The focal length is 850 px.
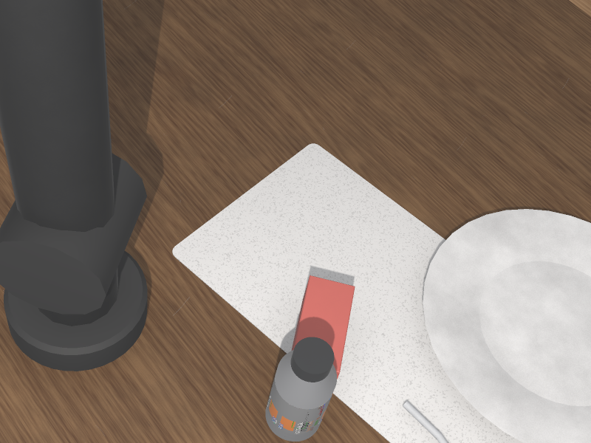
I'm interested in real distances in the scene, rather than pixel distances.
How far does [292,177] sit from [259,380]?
225 millimetres

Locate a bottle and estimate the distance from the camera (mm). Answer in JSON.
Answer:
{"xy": [301, 390], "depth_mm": 616}

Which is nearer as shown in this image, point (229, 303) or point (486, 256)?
point (229, 303)

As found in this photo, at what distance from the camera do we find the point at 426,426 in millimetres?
695

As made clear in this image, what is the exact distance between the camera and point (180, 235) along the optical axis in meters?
0.78

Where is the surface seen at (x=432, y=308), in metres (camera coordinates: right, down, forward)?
(0.122, 0.078, 0.755)

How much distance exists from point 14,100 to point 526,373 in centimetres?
48.8

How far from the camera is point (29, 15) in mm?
428

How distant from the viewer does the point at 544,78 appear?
995 mm

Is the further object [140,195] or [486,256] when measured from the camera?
[486,256]

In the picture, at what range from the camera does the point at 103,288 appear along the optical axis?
0.59 m

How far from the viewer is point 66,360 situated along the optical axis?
666mm

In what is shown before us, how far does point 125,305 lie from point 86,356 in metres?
0.05

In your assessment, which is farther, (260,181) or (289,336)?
(260,181)

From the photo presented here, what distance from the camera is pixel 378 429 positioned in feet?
2.27

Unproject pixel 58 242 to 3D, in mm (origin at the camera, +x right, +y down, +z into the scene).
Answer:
(-157, 14, 564)

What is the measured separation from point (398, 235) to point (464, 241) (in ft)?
0.20

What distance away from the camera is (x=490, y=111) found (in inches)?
37.27
